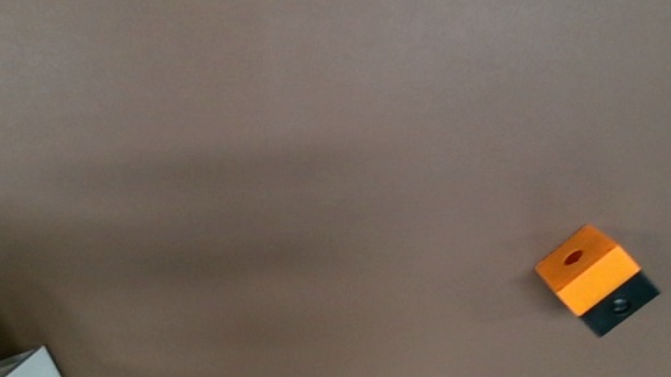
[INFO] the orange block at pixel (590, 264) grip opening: 7.0 centimetres.
